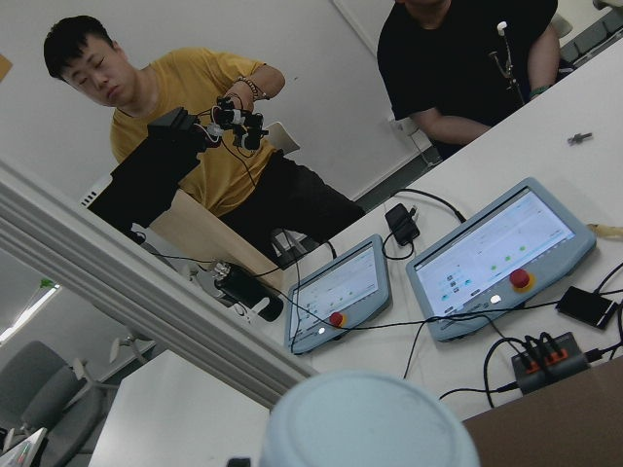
Question: For this image, determine the depth of the spot at <52, 376>. Give it in centimeters. Round it.
Answer: around 270 cm

Question: please estimate depth for the spot at <161, 160>
Give it in centimeters. Round it.
Answer: around 100 cm

Question: How far away does the spot at <227, 89> sit from the point where this was shot (centimeters)? Round it.
Answer: around 145 cm

